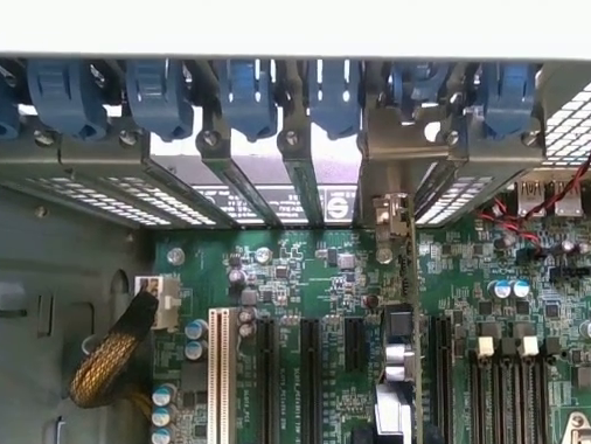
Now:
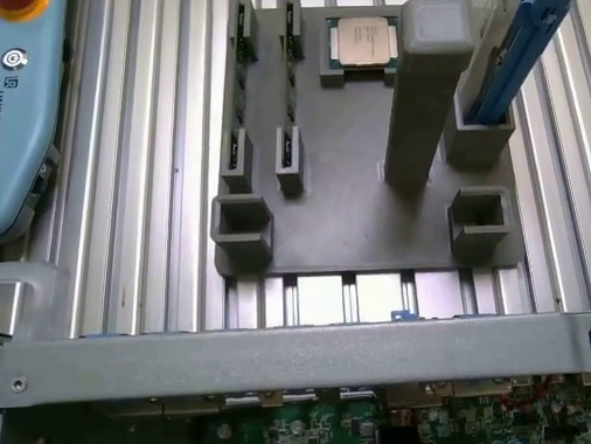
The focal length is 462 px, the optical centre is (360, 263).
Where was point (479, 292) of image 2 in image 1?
hidden
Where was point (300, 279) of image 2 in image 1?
hidden
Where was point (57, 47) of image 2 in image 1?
out of view
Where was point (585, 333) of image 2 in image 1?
out of view
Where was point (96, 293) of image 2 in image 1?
hidden
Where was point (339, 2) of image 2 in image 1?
out of view
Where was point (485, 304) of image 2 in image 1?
hidden
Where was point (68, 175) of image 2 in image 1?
out of view
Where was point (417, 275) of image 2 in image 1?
hidden
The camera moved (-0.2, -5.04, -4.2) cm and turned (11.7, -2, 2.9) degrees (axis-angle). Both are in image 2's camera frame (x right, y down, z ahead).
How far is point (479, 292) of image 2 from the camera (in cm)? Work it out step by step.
Match in image 1: hidden, so can't triangulate
Estimated depth ~ 30.8 cm
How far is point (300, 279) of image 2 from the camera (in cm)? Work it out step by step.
Match in image 1: hidden, so can't triangulate
Estimated depth ~ 30.9 cm
